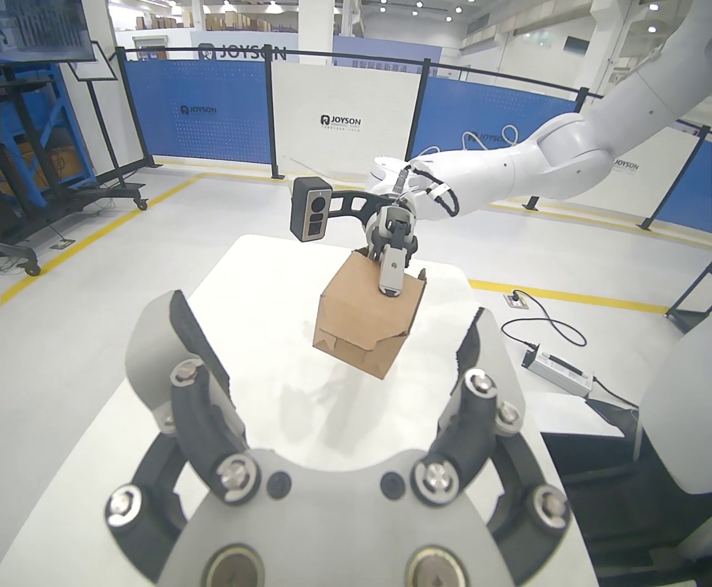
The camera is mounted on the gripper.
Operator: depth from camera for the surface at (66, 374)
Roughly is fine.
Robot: Approximately 98 cm
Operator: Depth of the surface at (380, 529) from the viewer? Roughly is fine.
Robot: Approximately 5 cm
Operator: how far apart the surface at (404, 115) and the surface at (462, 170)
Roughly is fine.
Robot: Approximately 280 cm
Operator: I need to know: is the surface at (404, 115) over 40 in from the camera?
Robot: Yes
